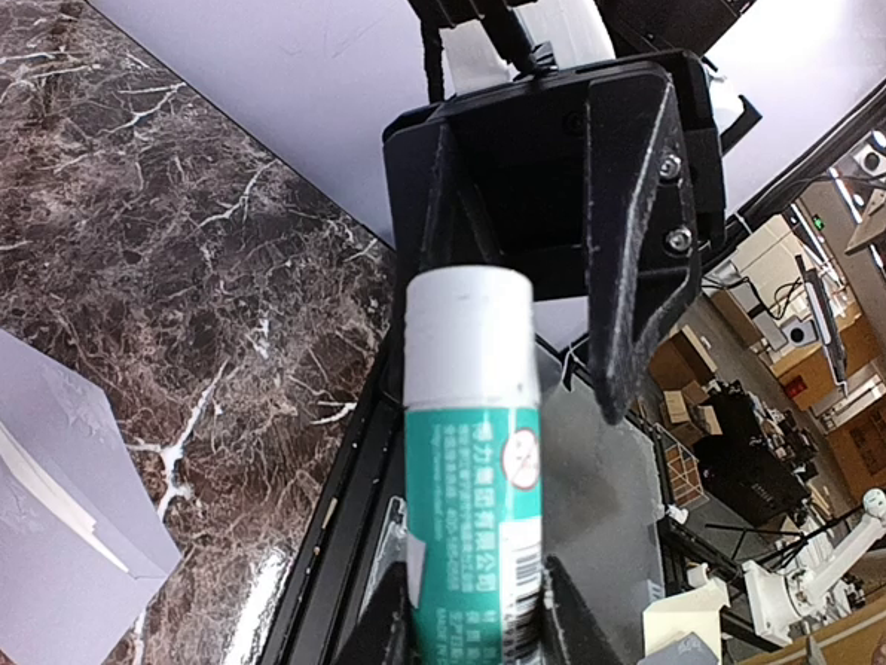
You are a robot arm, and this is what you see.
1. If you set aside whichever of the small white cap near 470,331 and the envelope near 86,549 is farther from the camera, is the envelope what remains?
no
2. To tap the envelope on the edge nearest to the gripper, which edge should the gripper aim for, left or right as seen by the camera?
right
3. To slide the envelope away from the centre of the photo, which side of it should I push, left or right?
right
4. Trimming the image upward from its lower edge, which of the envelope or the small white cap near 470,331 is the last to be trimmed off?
the small white cap
